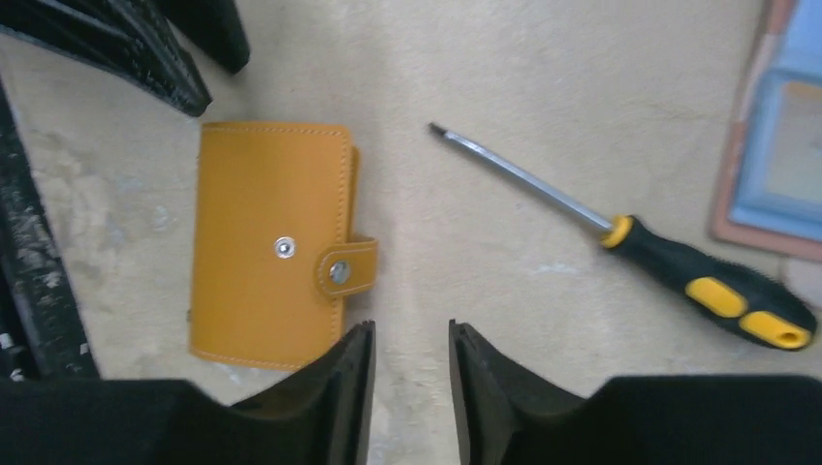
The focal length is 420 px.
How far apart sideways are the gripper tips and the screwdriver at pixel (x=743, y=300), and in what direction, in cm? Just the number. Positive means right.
14.5

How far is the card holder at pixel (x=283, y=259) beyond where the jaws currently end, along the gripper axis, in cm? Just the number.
3.1

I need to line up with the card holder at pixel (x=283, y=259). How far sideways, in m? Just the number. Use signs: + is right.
-0.054

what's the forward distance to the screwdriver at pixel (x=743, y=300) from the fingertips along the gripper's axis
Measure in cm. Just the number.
2.2

